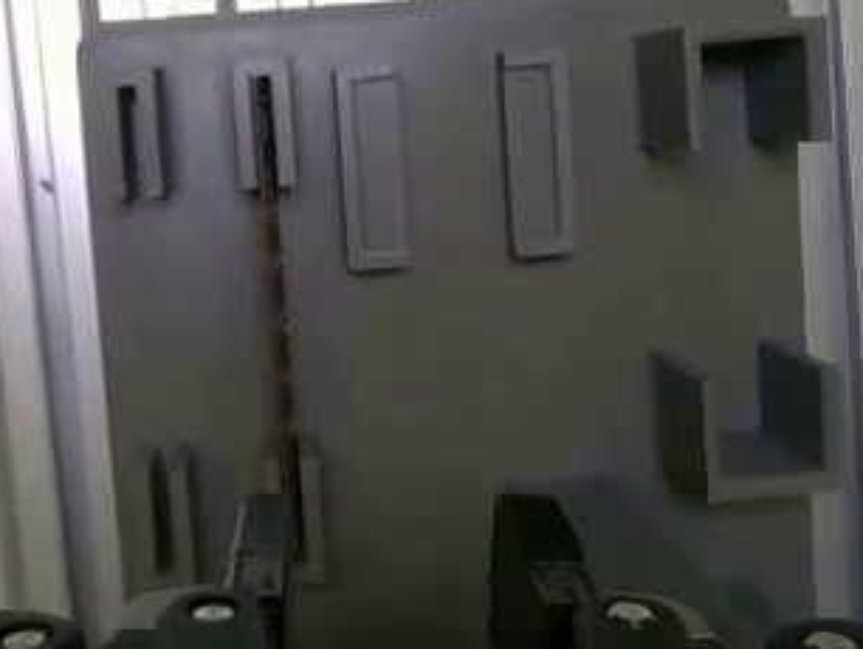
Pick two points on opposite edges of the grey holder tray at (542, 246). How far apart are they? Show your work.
Actual size ≈ 20.5 cm
Edges: (107, 388), (802, 336)
Apparent size = √((802 - 107)² + (388 - 336)²) = 697 px
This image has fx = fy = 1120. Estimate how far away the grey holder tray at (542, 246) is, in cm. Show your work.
Distance = focal length · actual size / apparent size = 1120 · 20.5 / 697 = 32.9 cm
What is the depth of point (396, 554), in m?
0.329
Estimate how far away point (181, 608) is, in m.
0.116
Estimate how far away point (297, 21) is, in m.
0.316
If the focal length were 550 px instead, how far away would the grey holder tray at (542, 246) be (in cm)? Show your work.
Distance = focal length · actual size / apparent size = 550 · 20.5 / 697 = 16.2 cm
